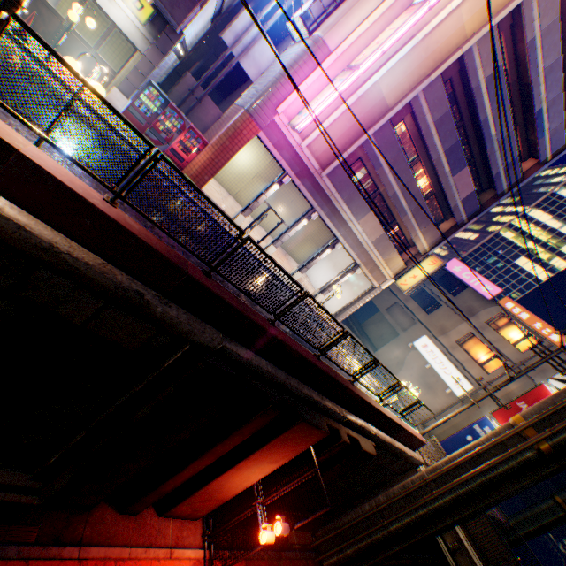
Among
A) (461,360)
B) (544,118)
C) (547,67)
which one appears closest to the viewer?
(547,67)

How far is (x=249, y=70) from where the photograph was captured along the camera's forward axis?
54.4 ft

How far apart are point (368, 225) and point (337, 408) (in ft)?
40.8

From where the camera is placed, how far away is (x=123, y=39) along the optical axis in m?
13.3

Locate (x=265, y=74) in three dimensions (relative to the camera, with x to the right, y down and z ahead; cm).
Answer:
(-97, -1168, 1588)

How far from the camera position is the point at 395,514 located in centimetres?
1227

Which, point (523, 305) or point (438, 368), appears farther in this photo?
point (523, 305)

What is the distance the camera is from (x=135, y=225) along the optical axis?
17.1 ft

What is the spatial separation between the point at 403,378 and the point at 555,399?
16138 millimetres

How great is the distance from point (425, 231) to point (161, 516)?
20.9 metres

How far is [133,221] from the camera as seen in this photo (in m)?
5.25

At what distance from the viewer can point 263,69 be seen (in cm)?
1672

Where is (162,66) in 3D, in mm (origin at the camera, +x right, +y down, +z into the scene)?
(-5939, -10637, 13922)

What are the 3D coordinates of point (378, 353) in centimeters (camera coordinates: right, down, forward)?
(1015, 744, 2994)

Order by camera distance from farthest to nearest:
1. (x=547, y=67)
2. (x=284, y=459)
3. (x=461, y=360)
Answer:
(x=461, y=360)
(x=547, y=67)
(x=284, y=459)

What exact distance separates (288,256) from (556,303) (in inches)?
1906

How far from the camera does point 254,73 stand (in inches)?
659

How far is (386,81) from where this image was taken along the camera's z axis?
14.1m

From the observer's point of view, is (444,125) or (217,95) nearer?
(444,125)

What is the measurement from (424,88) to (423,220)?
25.5 feet

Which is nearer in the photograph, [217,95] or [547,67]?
[547,67]

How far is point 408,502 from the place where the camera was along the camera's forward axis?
1252cm

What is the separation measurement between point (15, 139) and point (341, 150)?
1441 centimetres
